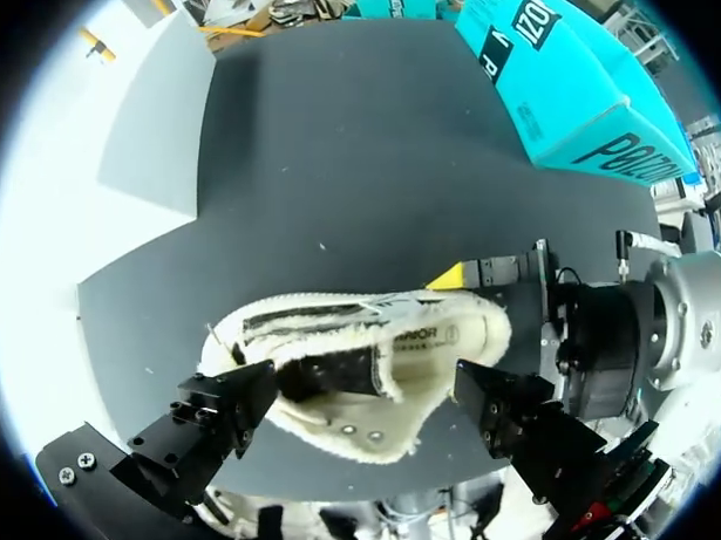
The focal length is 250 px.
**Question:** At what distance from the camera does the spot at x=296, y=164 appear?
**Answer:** Its depth is about 9.0 inches.

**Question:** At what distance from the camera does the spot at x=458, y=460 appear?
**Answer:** Its depth is about 8.3 inches.

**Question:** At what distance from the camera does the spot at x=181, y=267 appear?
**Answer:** Its depth is about 9.0 inches.

